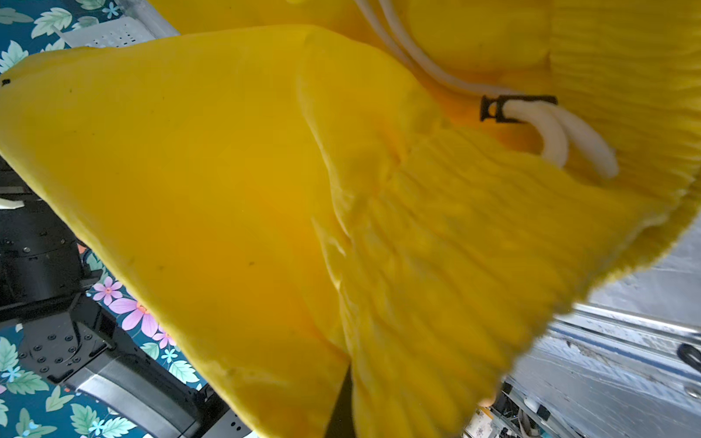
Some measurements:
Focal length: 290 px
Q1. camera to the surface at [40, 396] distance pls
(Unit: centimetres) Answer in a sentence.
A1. In this image, the depth of the surface at [40, 396] is roughly 77.5cm.

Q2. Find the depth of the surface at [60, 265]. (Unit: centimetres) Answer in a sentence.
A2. The distance from the camera to the surface at [60, 265] is 35.7cm.

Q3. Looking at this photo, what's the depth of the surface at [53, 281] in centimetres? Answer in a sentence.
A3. Relative to the camera, the surface at [53, 281] sits at a depth of 35.2cm.

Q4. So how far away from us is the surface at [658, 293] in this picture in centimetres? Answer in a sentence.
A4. The image puts the surface at [658, 293] at a depth of 16.2cm.

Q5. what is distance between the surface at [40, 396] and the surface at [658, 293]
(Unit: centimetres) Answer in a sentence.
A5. Taking depth into account, the surface at [40, 396] and the surface at [658, 293] are 114.0cm apart.

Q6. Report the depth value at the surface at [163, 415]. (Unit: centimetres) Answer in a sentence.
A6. The z-distance from the camera to the surface at [163, 415] is 43.2cm.

